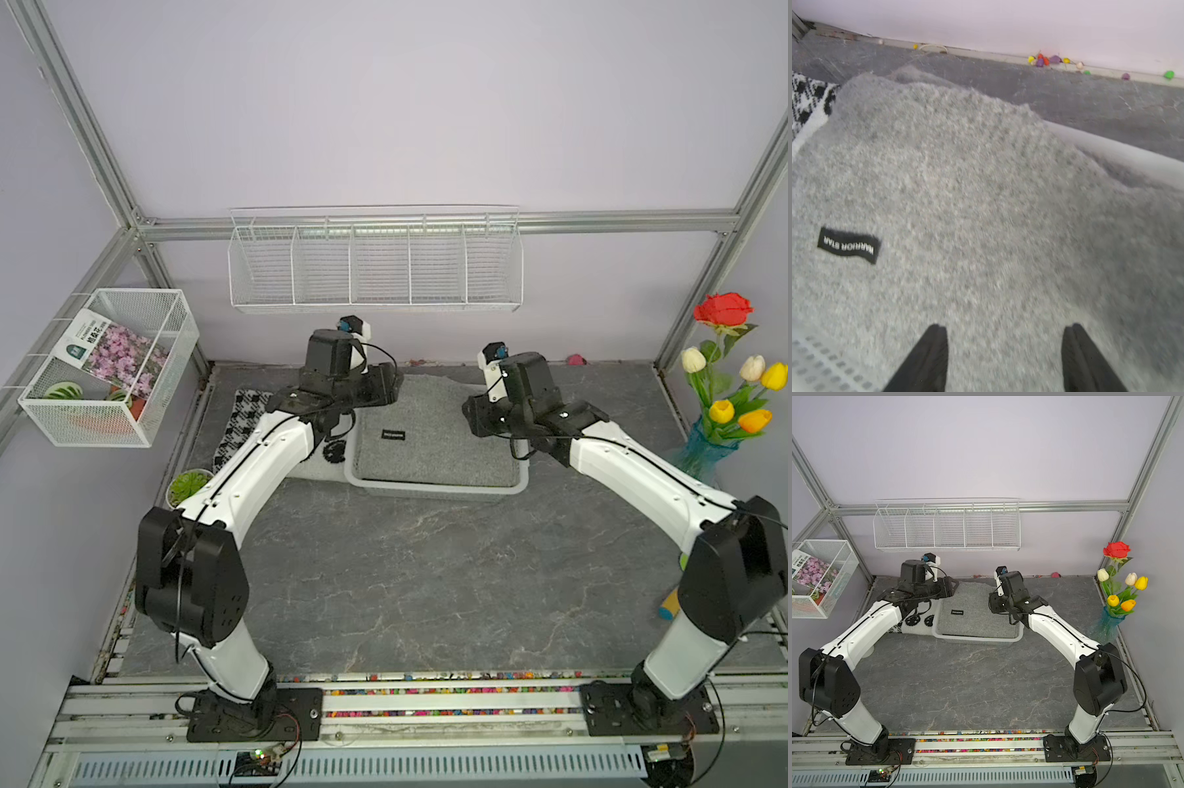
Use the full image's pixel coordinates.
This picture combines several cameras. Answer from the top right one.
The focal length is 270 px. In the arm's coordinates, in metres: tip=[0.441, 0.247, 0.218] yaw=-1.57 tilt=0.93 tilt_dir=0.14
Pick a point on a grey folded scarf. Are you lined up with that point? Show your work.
Grey folded scarf: pixel (968, 209)
Where the gripper would land if it went straight down: (1031, 341)
Offset right in the image ≈ -0.039 m
Offset up in the image ≈ 0.077 m
Image right, in the arm's axes = (cos(yaw), sin(yaw)) = (cos(-1.57), sin(-1.57)) = (0.001, -1.000)
Image up, in the arm's axes = (-sin(yaw), cos(yaw)) = (1.000, 0.001)
Move = offset right × image right + offset up × image up = -0.039 × (0.001, -1.000) + 0.077 × (1.000, 0.001) = (0.077, 0.039) m
New position = tip + move = (0.441, 0.247) + (0.077, 0.039) = (0.518, 0.286) m
Length of the move = √(0.077² + 0.039²) = 0.086 m
Lined up (within 0.02 m)? 0.086 ≥ 0.02, so no
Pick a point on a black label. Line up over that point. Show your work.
Black label: pixel (848, 244)
Where the gripper would land if it went straight down: (1031, 341)
Offset right in the image ≈ -0.135 m
Offset up in the image ≈ 0.060 m
Image right, in the arm's axes = (cos(yaw), sin(yaw)) = (cos(-1.57), sin(-1.57)) = (0.001, -1.000)
Image up, in the arm's axes = (-sin(yaw), cos(yaw)) = (1.000, 0.001)
Move = offset right × image right + offset up × image up = -0.135 × (0.001, -1.000) + 0.060 × (1.000, 0.001) = (0.060, 0.135) m
New position = tip + move = (0.441, 0.247) + (0.060, 0.135) = (0.501, 0.382) m
Length of the move = √(0.060² + 0.135²) = 0.148 m
Lined up already (within 0.02 m)? 0.148 ≥ 0.02, so no
